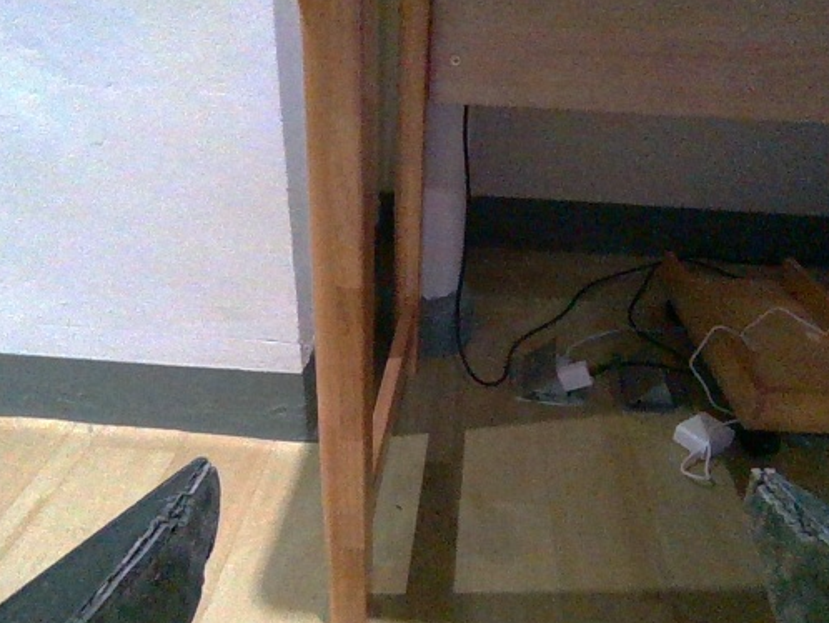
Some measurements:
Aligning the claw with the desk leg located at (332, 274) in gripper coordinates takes 0.069 meters to the left and 0.111 meters down.
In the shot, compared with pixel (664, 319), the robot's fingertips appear lower.
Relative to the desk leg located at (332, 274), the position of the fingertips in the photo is lower.
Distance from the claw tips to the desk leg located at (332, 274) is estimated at 0.362 meters.
